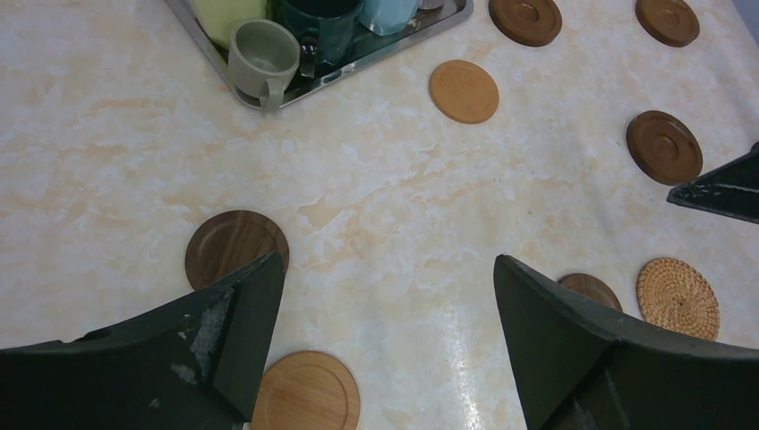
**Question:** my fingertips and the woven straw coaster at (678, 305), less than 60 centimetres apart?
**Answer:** yes

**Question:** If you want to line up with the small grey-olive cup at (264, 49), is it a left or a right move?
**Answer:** left

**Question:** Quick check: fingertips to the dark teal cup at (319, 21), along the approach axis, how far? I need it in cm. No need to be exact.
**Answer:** 29 centimetres

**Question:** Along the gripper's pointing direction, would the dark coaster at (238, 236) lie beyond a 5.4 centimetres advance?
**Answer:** yes

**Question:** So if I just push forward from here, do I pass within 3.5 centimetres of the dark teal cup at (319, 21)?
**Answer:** no

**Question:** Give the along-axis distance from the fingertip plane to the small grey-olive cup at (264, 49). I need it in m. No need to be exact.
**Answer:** 0.30 metres

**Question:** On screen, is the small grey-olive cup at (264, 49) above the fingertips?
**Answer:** yes

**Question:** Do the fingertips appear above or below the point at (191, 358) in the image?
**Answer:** above

